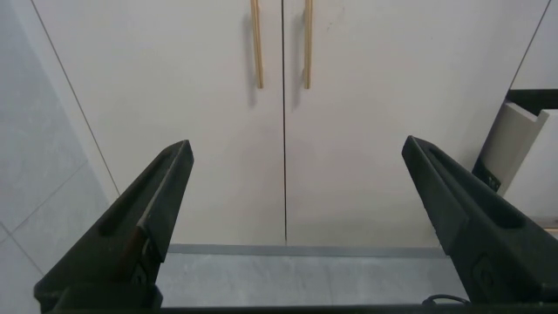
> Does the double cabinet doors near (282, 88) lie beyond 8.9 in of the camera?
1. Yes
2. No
1
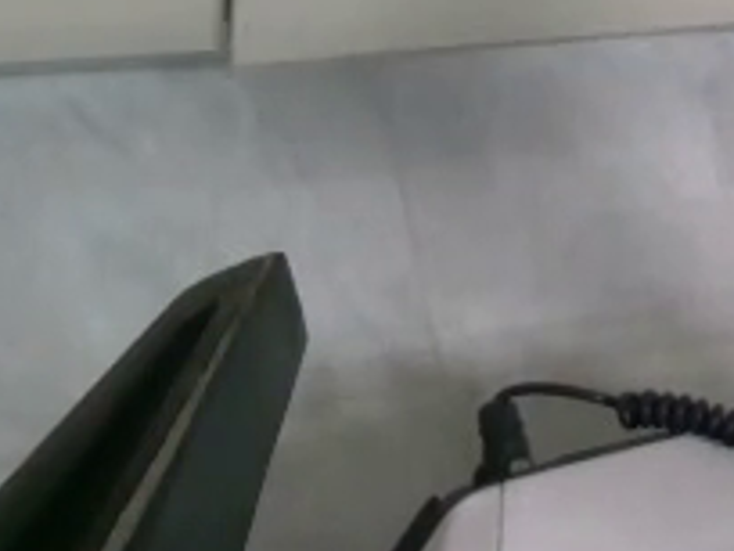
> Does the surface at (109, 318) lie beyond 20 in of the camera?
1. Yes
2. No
1
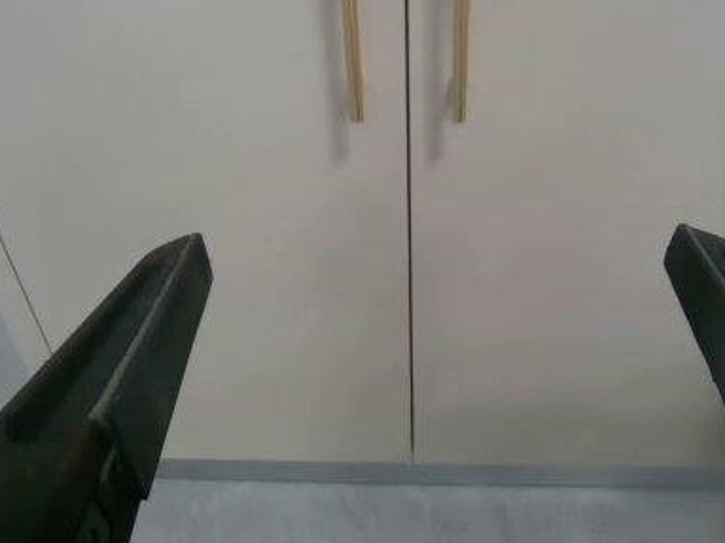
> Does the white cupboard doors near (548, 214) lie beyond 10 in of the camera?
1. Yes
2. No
1
